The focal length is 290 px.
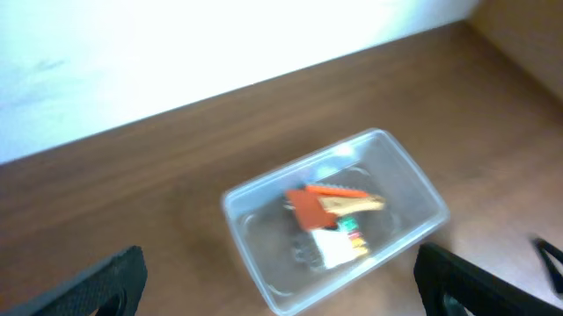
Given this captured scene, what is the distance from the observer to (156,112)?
0.587m

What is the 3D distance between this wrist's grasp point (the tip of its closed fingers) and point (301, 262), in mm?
413

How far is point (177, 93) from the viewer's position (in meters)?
0.576

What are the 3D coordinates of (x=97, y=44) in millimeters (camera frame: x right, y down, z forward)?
(-276, -170, 419)

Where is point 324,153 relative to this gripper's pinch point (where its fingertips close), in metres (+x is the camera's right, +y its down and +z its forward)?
(0.069, -0.043, 0.378)

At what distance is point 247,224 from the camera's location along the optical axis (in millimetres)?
500

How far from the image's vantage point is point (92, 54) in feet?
1.405

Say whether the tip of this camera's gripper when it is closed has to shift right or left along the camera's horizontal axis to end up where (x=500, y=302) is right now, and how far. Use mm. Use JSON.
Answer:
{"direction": "right", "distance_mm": 48}

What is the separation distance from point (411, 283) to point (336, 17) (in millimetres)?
552

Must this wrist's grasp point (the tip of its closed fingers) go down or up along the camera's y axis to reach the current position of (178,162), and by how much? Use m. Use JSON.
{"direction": "up", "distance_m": 0.026}

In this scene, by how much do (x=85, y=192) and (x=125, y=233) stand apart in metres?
0.107

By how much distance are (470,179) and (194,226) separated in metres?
0.573

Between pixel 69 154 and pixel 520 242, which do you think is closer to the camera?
pixel 69 154

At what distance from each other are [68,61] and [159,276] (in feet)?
1.155

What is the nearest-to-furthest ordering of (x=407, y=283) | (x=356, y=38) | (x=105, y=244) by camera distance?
(x=105, y=244)
(x=407, y=283)
(x=356, y=38)

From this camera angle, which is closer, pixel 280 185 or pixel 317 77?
pixel 280 185

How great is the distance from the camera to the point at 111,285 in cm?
7.6

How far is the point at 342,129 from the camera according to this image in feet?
2.067

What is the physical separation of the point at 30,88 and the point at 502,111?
3.258 ft

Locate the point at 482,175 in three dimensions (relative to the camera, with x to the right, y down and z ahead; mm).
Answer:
(439, 36, 622)

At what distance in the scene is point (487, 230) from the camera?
55.9 centimetres

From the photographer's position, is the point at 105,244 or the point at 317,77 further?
the point at 317,77

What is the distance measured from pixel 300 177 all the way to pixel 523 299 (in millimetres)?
442

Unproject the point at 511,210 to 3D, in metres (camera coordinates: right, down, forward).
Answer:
(0.476, 0.107, 0.589)

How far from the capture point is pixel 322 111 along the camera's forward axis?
0.647 metres

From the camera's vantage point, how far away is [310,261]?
1.592ft

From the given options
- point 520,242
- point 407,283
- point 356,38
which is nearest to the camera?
point 407,283
